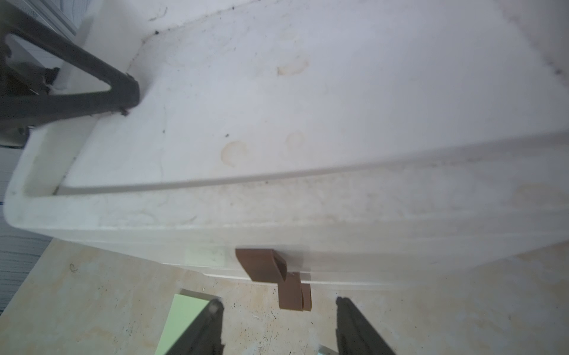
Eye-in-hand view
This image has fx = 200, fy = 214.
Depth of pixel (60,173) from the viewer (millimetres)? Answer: 118 millimetres
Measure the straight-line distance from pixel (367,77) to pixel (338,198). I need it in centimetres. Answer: 5.7 centimetres
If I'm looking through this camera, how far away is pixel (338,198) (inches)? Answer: 2.5 inches
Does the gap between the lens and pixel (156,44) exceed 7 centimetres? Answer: yes
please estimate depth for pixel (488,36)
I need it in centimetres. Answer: 8.3 centimetres
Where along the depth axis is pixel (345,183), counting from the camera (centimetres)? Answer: 6.3 centimetres
